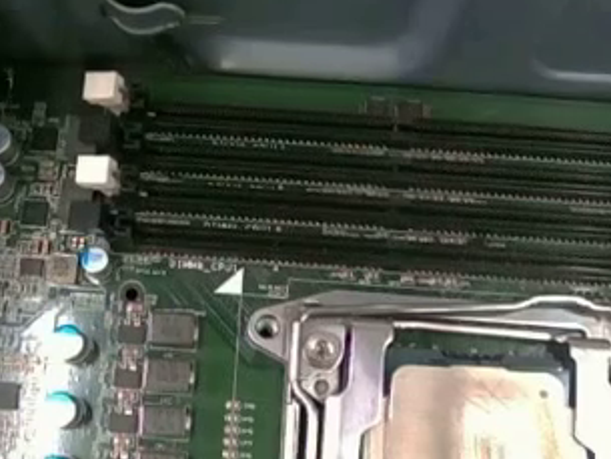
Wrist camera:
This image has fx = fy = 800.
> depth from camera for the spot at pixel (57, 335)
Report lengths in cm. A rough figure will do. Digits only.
17
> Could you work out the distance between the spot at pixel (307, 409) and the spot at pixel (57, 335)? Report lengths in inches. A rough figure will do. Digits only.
2
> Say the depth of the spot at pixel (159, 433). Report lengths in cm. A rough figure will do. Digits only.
17
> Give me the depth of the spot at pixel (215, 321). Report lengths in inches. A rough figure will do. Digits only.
7
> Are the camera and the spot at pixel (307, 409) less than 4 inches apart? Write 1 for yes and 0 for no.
0
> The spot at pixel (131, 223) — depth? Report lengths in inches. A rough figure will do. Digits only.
7
